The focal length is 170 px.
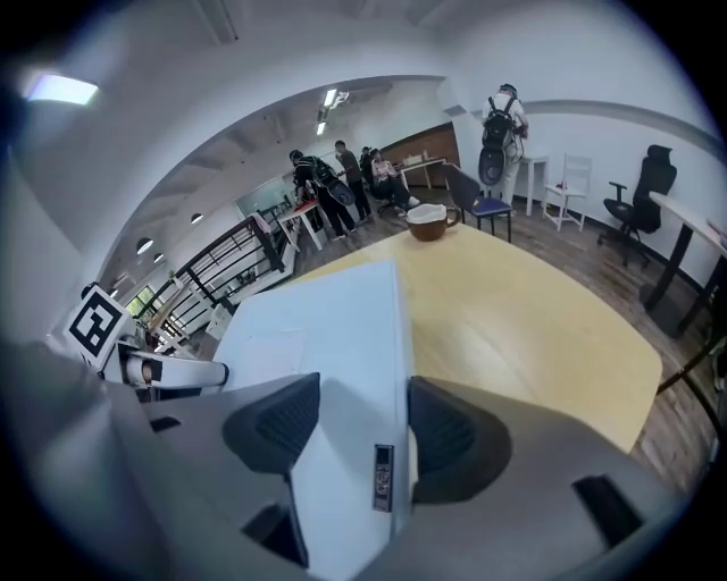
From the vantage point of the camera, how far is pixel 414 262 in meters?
0.39

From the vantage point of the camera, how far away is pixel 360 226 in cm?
324.9

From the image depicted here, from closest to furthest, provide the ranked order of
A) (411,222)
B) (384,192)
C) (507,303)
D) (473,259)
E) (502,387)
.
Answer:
(502,387)
(507,303)
(473,259)
(411,222)
(384,192)

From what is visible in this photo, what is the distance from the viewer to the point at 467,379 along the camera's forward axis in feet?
0.60

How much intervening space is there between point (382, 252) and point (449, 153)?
14.176 feet

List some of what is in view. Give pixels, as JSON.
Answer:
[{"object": "small dark tag", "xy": [383, 477]}]

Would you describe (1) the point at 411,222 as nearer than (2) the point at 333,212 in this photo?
Yes

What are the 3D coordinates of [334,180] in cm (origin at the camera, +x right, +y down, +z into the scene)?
(-49.6, -171.8, 235.7)

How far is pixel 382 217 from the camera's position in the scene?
3.25 meters

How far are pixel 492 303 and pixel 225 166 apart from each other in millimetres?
8140

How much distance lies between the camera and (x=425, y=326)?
0.850 ft

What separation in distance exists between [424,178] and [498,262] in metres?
5.29

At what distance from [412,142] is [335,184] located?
317.7 centimetres

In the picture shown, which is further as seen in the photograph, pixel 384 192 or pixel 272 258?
pixel 384 192

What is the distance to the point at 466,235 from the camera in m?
0.39

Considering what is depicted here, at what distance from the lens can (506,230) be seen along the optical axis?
1682mm

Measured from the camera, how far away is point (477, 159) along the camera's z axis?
2.33 meters

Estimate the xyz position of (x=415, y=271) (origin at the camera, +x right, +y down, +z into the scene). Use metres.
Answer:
(0.105, -0.043, 0.361)
